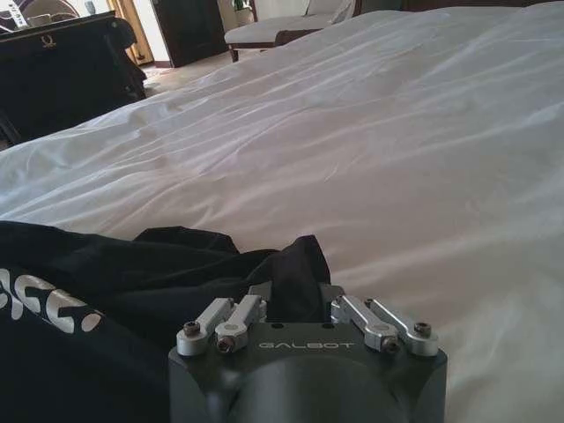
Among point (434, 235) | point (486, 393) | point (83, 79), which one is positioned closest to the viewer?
point (486, 393)

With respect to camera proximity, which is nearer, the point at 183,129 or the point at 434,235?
the point at 434,235

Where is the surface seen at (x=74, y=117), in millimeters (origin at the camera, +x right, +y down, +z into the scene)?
(-1668, -789, 2804)

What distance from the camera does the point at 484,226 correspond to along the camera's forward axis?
0.316m

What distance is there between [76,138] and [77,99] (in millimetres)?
2594

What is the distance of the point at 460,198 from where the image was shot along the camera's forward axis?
1.149 ft

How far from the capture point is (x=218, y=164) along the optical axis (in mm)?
507

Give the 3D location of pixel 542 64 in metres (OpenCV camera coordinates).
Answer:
(0.453, -0.256, 0.590)

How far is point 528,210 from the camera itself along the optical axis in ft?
1.046

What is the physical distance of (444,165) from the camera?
0.397 metres

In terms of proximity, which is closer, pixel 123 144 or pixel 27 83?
pixel 123 144

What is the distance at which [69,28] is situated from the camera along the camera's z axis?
2.602 meters

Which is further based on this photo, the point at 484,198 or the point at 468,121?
the point at 468,121

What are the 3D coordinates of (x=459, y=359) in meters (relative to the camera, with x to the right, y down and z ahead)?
(0.119, 0.096, 0.226)

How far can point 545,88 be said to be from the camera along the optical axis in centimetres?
51.1

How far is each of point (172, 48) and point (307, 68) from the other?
404.5 centimetres

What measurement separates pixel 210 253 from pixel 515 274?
25.5 cm

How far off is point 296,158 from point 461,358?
31.7cm

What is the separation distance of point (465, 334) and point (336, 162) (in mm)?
261

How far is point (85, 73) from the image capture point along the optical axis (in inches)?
110.57

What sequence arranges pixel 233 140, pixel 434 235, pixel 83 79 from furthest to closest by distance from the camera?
pixel 83 79, pixel 233 140, pixel 434 235

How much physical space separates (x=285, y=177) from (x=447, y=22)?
0.861m

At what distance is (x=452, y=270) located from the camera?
0.935 ft
